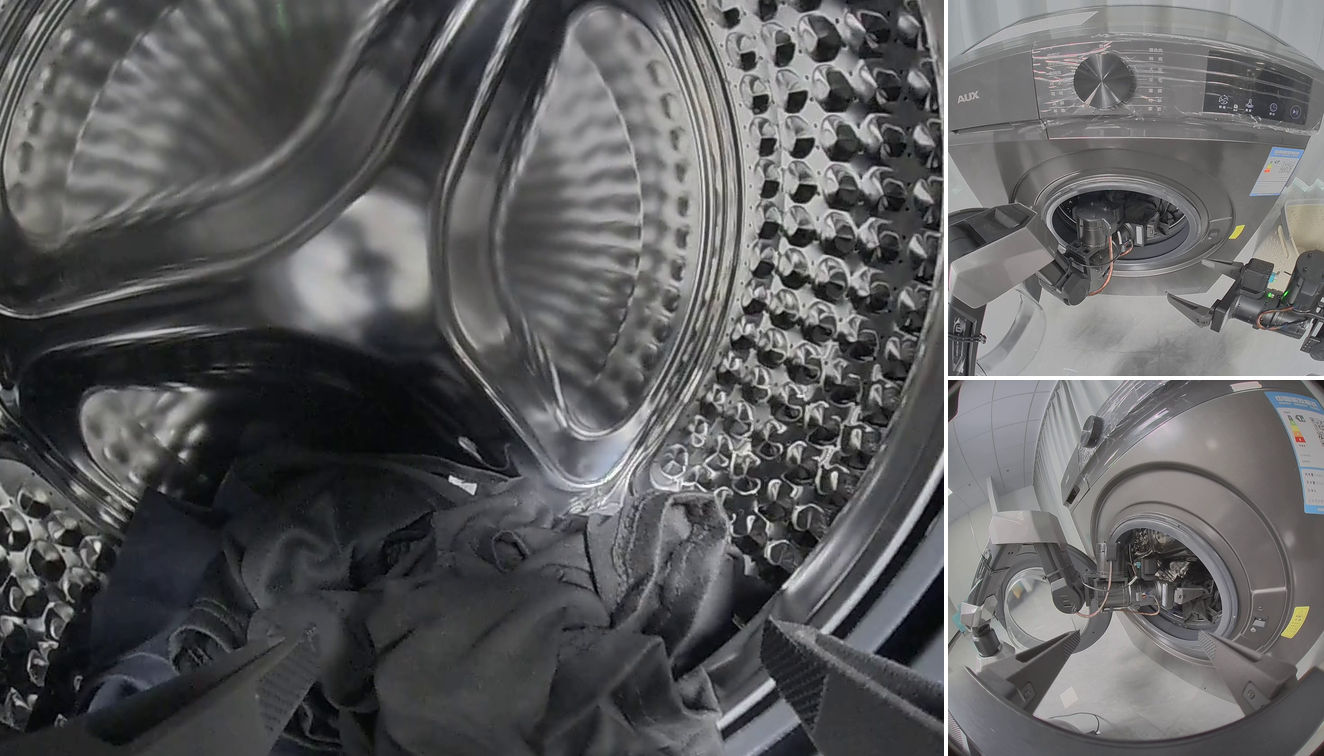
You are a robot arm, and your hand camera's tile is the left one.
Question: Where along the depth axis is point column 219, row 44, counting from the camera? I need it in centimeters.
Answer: Close to 18.2 cm.

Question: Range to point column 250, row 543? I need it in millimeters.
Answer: I'd say 185 mm.

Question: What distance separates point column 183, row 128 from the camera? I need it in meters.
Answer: Depth: 0.193 m.

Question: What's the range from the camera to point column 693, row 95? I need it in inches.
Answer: Approximately 10.4 in.

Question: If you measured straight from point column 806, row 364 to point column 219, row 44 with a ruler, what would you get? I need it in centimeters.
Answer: Close to 35.8 cm.

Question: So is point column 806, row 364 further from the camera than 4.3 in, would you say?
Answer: yes

